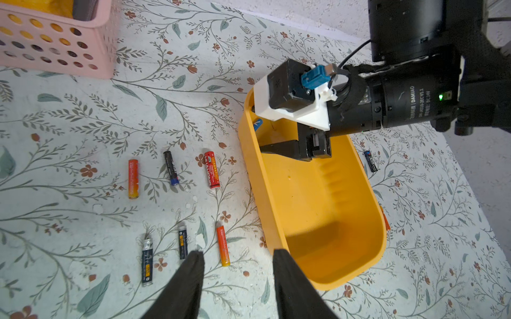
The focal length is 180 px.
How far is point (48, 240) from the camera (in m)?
0.173
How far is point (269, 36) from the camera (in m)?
0.387
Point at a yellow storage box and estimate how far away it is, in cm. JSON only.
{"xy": [318, 208], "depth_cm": 28.5}
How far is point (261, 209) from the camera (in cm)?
22.9
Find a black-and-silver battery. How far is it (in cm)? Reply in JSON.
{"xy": [148, 243], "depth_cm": 19.3}
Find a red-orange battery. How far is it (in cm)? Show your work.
Position in the image: (210, 155)
Opposite edges: (208, 151), (215, 187)
Size in the image = sqrt((215 - 208)^2 + (187 - 151)^2) = 37 px
Physical size ≈ 4.7 cm
Depth = focal length * physical size / size in the image = 180 * 4.7 / 37 = 22.9 cm
